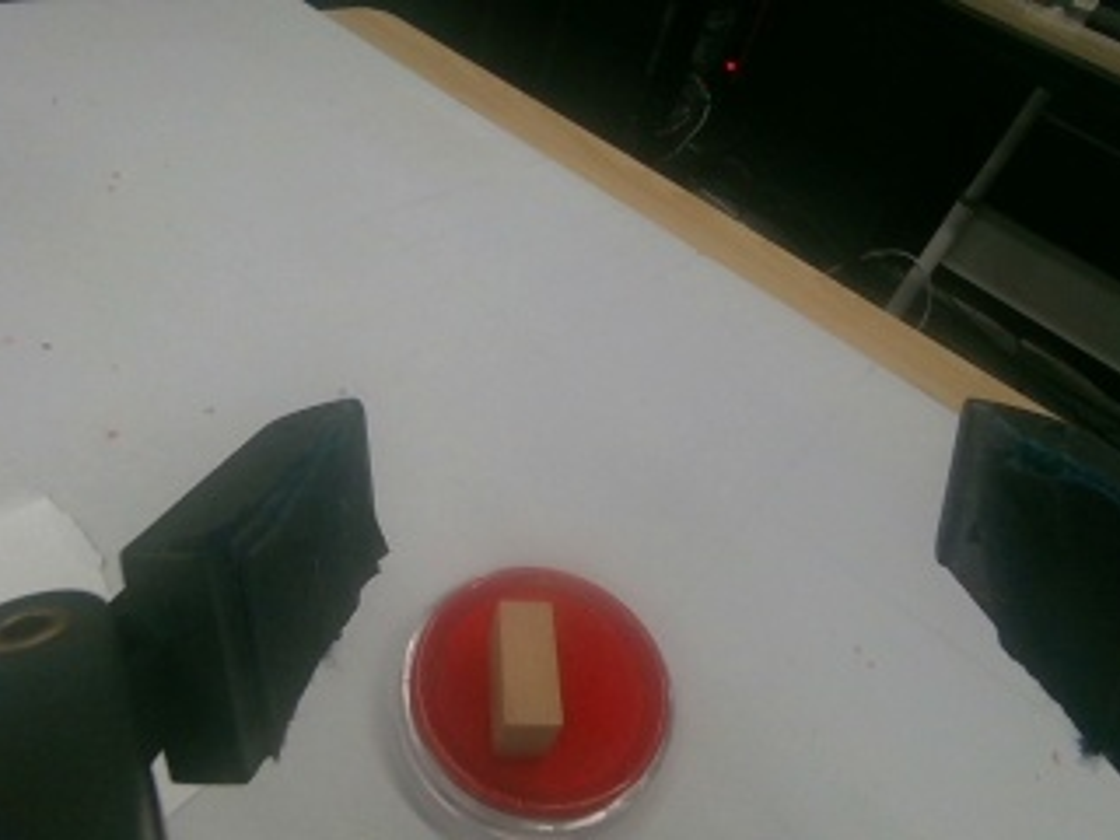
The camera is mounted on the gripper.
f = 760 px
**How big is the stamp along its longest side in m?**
around 0.039 m

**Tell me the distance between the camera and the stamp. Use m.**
around 0.192 m

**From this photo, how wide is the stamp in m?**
around 0.016 m

